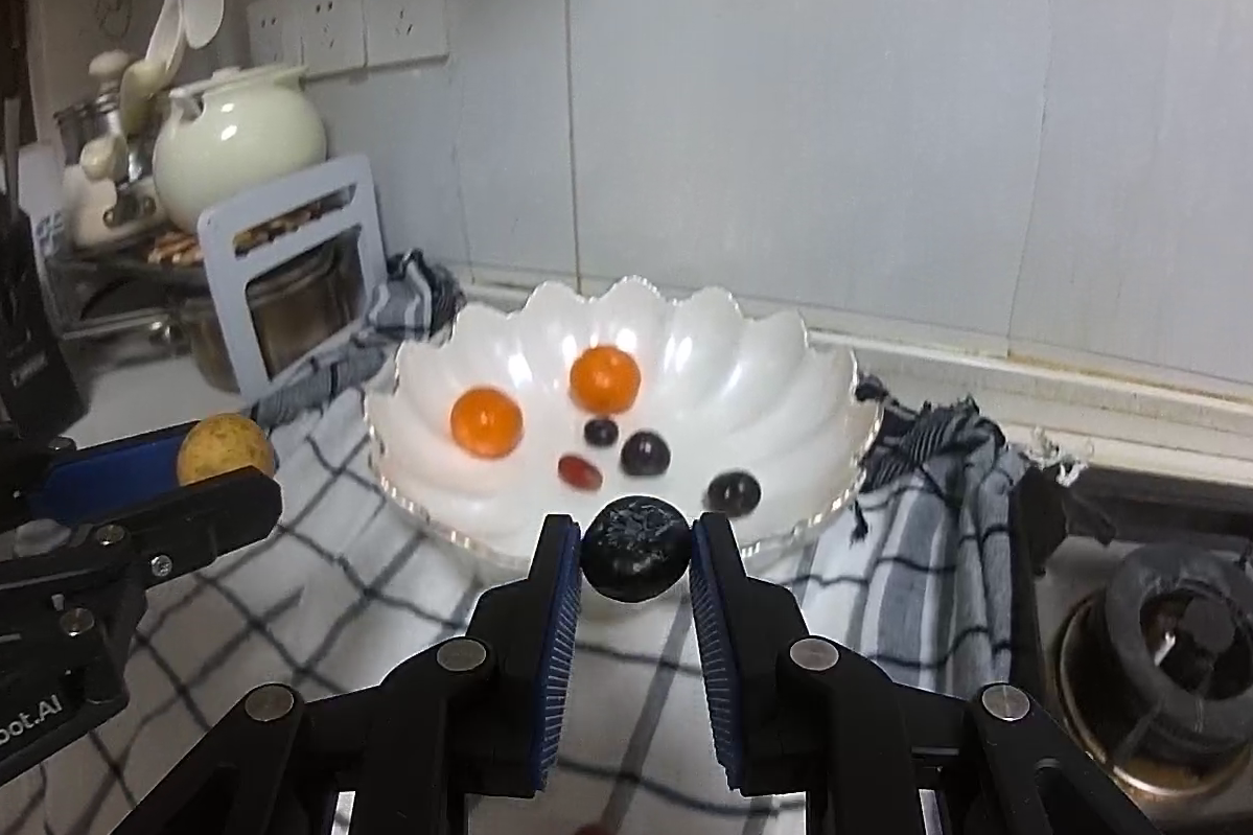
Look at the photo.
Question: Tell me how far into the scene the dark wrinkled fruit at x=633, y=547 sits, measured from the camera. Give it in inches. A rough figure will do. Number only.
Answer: 5

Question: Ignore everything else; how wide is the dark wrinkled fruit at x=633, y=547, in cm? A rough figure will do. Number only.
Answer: 2

